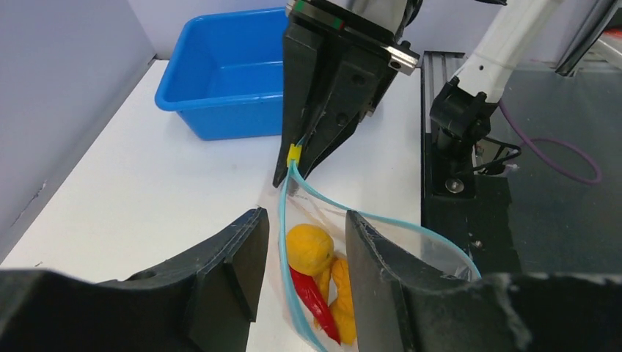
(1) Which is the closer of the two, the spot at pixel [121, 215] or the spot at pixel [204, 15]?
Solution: the spot at pixel [121, 215]
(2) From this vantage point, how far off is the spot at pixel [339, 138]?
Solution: 24.8 centimetres
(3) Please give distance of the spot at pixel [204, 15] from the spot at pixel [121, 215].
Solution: 53.1 centimetres
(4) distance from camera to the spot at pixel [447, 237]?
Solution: 48.7 centimetres
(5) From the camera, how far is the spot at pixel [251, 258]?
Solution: 12.1 centimetres
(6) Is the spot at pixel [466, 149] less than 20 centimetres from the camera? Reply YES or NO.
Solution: NO
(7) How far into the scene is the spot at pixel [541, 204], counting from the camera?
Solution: 50.5 centimetres
